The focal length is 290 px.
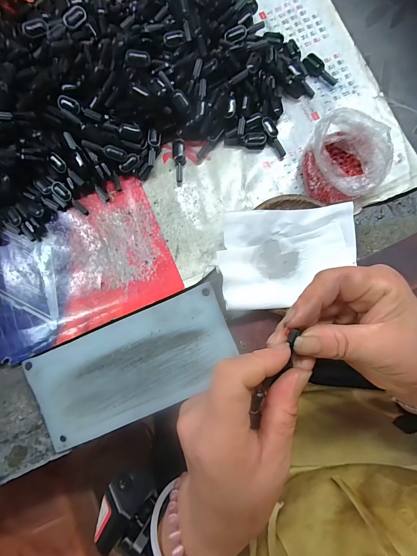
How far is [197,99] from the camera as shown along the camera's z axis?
277mm

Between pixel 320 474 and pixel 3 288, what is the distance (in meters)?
0.359

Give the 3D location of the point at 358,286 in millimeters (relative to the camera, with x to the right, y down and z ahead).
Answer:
(95, 5, 180)

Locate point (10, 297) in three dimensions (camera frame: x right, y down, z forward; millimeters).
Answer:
(-206, 19, 304)

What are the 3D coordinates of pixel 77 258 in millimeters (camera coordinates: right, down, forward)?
(-137, -21, 302)

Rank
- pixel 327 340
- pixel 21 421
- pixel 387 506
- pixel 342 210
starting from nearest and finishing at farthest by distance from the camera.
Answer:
pixel 327 340, pixel 387 506, pixel 342 210, pixel 21 421

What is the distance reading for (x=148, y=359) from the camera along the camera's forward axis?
28.6cm

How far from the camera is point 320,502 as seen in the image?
24.4cm

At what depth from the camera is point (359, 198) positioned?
0.289 meters

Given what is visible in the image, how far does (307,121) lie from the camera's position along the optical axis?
30.1 centimetres

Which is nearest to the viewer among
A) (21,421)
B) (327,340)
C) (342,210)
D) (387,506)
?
(327,340)

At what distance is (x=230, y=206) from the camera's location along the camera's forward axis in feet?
0.973

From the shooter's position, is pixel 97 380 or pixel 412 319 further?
pixel 97 380

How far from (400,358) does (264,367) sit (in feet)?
0.276

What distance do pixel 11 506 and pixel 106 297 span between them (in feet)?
1.396

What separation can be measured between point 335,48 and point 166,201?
10.03 inches

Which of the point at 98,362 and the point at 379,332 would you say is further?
the point at 98,362

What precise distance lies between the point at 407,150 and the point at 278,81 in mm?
154

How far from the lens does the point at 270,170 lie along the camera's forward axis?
0.981 feet

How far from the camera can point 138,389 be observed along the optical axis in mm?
283

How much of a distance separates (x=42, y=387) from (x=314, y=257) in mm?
296

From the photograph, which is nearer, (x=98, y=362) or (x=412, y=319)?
(x=412, y=319)

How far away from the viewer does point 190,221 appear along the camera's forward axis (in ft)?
0.979
